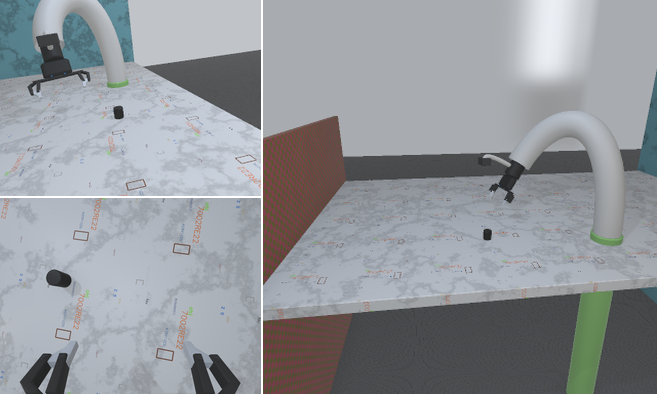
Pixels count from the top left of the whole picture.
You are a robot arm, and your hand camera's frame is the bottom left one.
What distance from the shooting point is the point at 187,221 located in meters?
0.192

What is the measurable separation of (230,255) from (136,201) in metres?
0.181

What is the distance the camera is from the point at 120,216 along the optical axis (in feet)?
0.656

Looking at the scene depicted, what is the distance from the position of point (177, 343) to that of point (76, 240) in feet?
0.798

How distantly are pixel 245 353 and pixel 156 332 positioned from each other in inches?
5.43

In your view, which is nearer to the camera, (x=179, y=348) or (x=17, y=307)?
(x=179, y=348)

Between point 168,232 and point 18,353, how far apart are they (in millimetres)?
333

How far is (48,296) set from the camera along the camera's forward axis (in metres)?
0.203

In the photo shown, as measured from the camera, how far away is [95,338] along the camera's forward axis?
0.195 meters

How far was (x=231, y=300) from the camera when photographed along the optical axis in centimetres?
18.3

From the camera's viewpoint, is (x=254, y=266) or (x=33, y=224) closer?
(x=254, y=266)

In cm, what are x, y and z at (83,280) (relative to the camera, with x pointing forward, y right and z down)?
(20.0, -8.1, -2.7)

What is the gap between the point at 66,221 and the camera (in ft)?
0.677

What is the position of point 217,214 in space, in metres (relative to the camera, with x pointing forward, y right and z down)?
(0.189, 0.143, -0.132)

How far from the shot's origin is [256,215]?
0.608ft

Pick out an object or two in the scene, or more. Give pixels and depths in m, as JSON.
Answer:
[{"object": "cylinder", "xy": [58, 279], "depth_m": 0.174}]

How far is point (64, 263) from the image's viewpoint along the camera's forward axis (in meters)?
0.204
